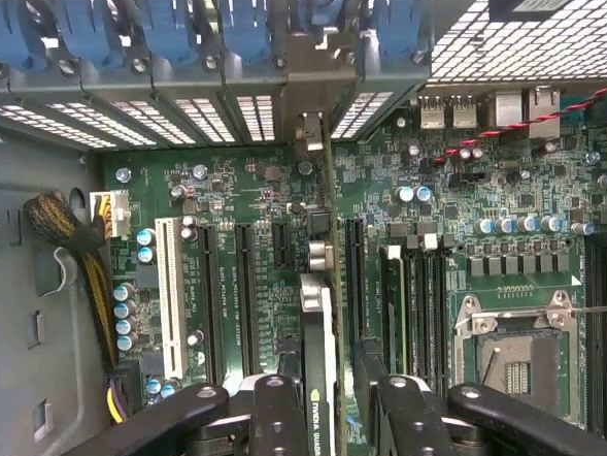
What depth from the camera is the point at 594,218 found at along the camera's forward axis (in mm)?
237

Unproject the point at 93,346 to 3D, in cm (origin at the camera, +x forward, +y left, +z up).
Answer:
(21.4, 11.1, -6.3)

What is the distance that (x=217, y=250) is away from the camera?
22.6cm

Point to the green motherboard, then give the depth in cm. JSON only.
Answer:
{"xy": [236, 193], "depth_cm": 22.6}

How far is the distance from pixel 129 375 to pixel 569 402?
254 millimetres

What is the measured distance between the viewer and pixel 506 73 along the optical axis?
0.184m

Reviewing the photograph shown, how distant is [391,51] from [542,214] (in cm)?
17.3

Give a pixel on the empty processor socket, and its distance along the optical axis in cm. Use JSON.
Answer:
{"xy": [514, 353], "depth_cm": 23.5}

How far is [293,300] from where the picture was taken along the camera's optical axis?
23.0 centimetres

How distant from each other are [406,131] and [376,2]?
126mm

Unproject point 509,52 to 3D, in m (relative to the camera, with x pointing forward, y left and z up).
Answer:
(0.159, -0.082, 0.070)

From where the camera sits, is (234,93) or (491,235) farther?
(491,235)

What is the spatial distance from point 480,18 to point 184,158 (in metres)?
0.158

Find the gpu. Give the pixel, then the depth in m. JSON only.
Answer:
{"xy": [322, 363], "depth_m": 0.157}

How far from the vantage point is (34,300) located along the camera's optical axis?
0.551ft

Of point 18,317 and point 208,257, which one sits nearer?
point 18,317

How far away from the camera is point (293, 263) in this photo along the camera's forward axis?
229 mm

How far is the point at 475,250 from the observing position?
0.233m

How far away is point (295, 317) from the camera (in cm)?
23.0
